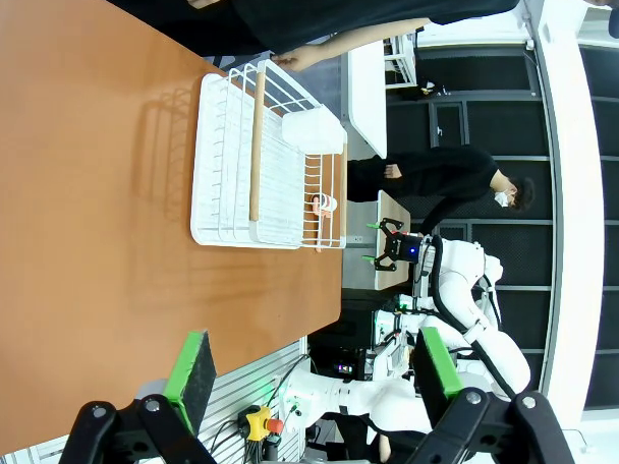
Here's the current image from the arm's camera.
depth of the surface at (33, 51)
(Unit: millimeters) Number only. 290
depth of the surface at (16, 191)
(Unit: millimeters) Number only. 299
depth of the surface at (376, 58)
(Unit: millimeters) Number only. 1719
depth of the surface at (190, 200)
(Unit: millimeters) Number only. 577
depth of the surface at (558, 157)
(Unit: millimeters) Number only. 3212
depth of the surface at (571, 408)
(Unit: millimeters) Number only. 3000
